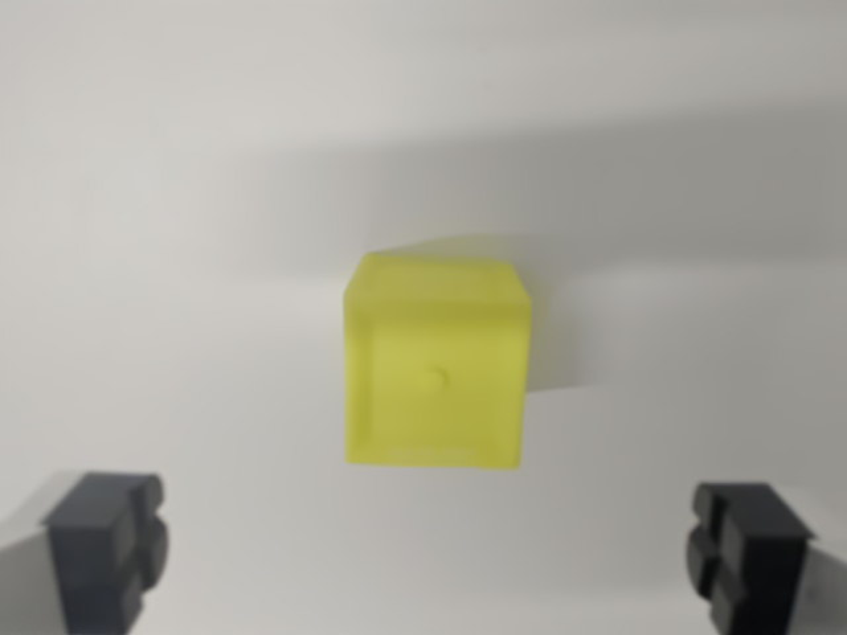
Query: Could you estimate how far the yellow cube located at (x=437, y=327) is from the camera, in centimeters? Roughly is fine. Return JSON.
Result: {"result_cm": 19}
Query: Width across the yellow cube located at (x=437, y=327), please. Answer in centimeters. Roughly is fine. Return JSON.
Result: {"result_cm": 5}
